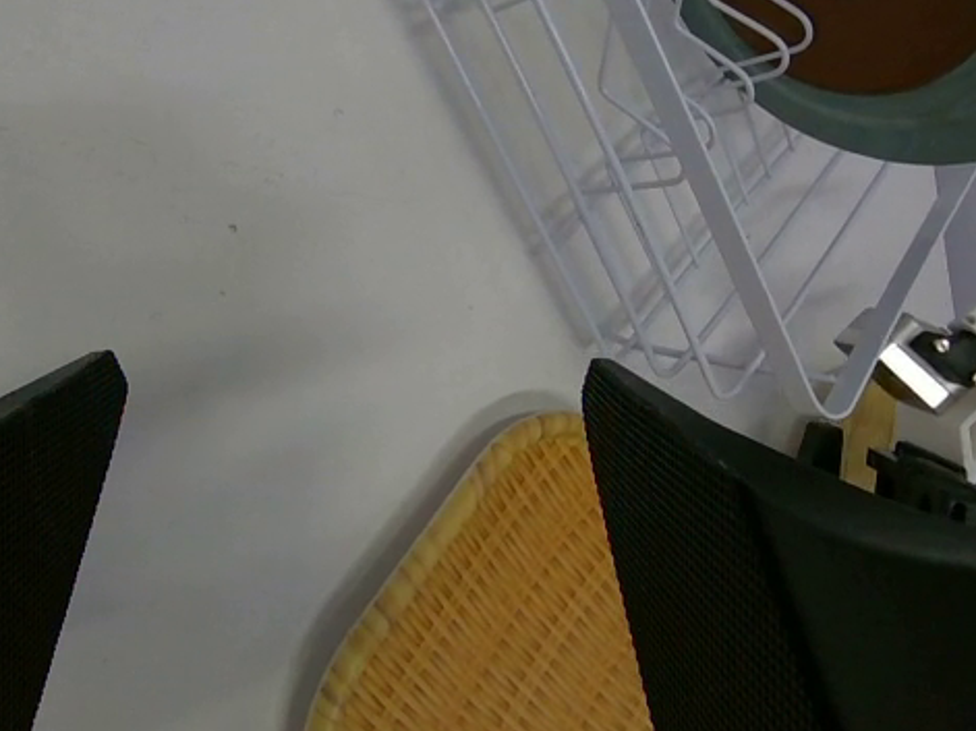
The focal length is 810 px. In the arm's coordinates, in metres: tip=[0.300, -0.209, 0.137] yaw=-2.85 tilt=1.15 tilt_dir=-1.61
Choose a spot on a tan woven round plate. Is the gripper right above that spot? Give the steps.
Tan woven round plate: at (492, 653)
Going straight down, the gripper lands at: (131, 383)
Error right in the picture ≈ 0.140 m
Error up in the picture ≈ -0.097 m
Picture right, in the arm's axes = (cos(yaw), sin(yaw)) = (cos(-2.85), sin(-2.85)) = (-0.958, -0.287)
Picture up, in the arm's axes = (-sin(yaw), cos(yaw)) = (0.287, -0.958)
Move = error right · picture right + error up · picture up = 0.140 · (-0.958, -0.287) + (-0.097) · (0.287, -0.958) = (-0.162, 0.053) m
Goal = tip + move = (0.300, -0.209) + (-0.162, 0.053) = (0.138, -0.156) m
Length of the move = √((-0.162)² + 0.053²) = 0.170 m
Lined up (within 0.02 m)? 0.170 ≥ 0.02, so no
